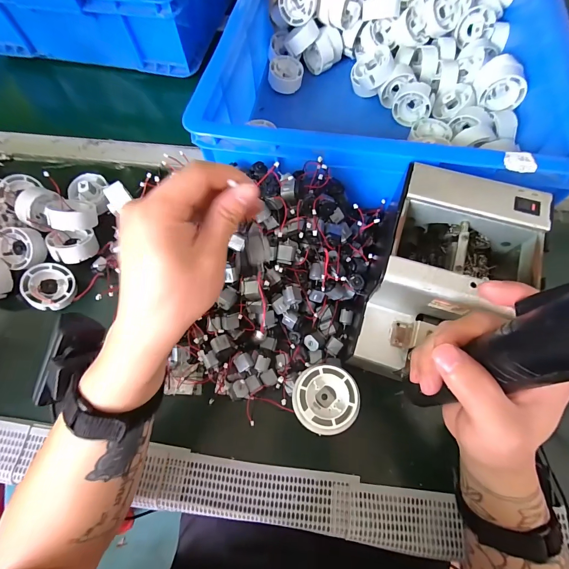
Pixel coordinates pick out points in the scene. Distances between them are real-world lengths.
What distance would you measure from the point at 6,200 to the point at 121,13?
331mm

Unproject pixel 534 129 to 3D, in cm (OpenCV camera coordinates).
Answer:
(30.4, -18.9, 39.5)

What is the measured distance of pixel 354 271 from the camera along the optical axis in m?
0.381

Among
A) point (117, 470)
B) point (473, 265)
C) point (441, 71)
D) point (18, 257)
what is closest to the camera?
point (117, 470)

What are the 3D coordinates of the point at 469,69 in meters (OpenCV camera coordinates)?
(0.269, -0.311, 0.471)

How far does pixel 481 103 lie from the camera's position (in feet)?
1.448

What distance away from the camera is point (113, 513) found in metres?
0.256

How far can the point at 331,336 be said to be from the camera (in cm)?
38.1

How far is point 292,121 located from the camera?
525mm

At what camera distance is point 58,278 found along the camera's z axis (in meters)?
0.405

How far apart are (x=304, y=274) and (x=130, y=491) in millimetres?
257

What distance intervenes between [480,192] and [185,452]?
40.0 cm

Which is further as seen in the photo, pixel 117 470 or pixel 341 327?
pixel 341 327

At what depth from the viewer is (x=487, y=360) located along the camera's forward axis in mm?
194

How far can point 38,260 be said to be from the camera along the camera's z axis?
1.394 feet

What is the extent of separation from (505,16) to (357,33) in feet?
0.765

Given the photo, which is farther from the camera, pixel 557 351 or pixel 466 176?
pixel 466 176

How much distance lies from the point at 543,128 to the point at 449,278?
0.886ft

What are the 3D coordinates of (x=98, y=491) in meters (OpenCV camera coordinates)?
(-0.137, 0.152, 0.239)

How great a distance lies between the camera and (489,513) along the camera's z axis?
24.5 centimetres

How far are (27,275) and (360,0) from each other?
0.606m

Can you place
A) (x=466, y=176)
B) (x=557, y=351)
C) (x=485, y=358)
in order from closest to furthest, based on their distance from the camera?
1. (x=557, y=351)
2. (x=485, y=358)
3. (x=466, y=176)

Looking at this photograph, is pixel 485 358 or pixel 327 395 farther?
pixel 327 395
